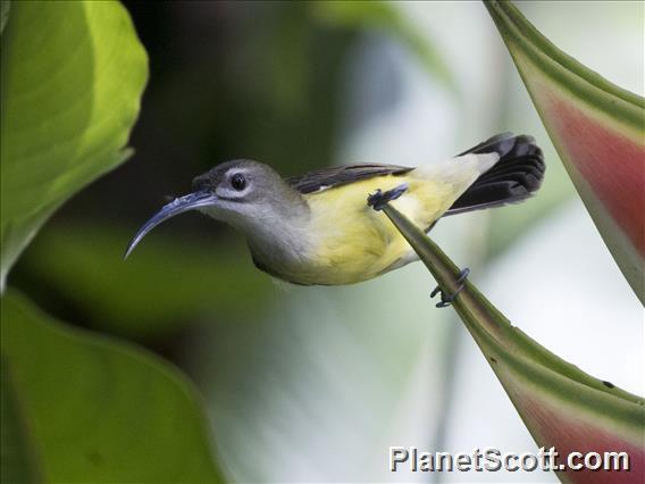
the bird at [343, 215] distance to camera: 21.3 inches
estimated 3D distance, the bird at [343, 215] to the spot at pixel [85, 135]: 6.5 inches
depth reading for the spot at pixel [63, 166]: 25.9 inches
